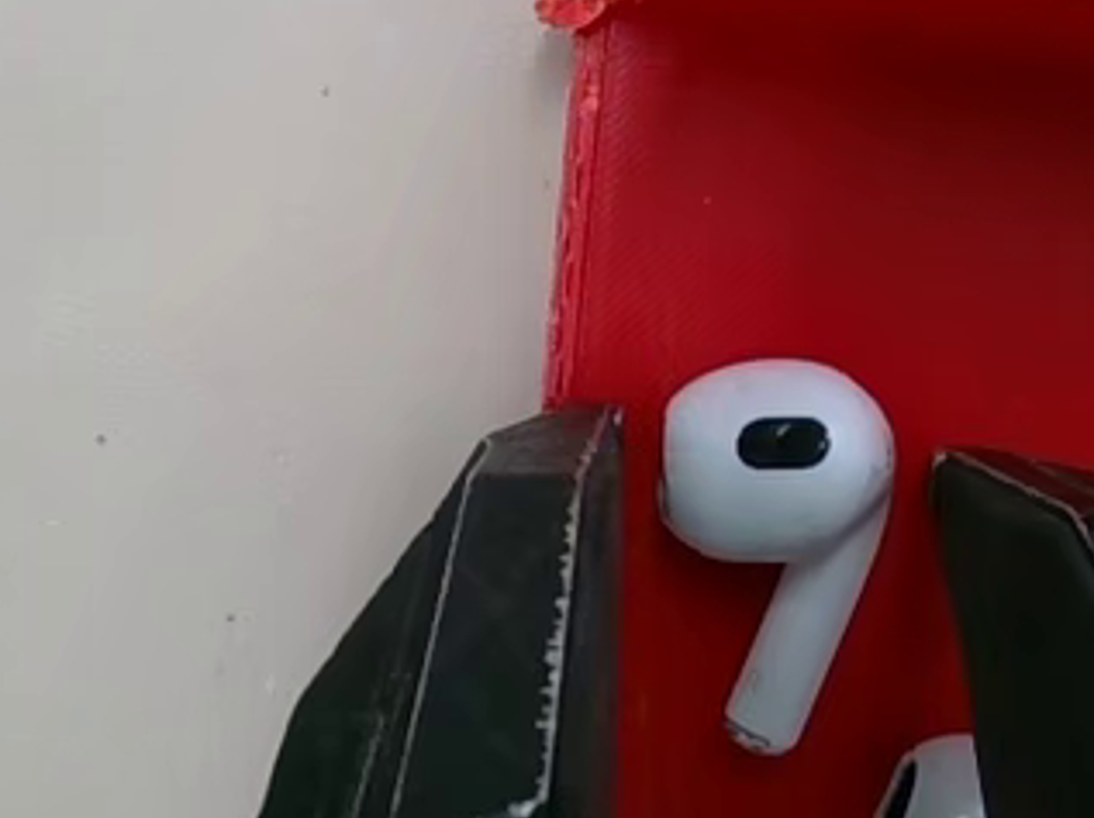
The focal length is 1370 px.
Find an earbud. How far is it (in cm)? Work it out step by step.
Position in the image: (774, 446)
Endpoints: (757, 749), (785, 360)
Apparent size = √((785 - 757)² + (749 - 360)²) = 390 px
Actual size ≈ 3.0 cm
Depth = focal length · actual size / apparent size = 1370 · 3.0 / 390 = 10.5 cm
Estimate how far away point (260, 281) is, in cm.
10.5
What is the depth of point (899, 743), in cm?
10.9
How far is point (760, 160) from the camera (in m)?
0.104
